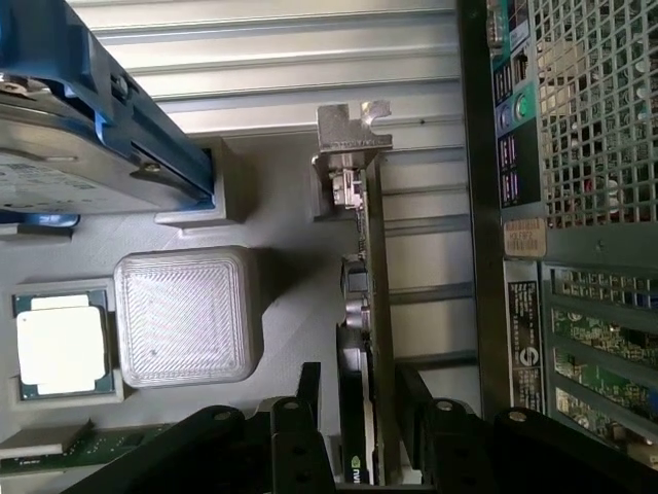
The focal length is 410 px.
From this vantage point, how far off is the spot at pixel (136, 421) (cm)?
22 cm
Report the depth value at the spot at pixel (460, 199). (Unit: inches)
9 in
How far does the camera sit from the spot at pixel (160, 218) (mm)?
187 mm
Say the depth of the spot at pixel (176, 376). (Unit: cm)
8 cm
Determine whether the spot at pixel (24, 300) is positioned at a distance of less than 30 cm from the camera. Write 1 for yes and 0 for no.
1
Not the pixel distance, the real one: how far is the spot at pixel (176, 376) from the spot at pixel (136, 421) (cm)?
17 cm
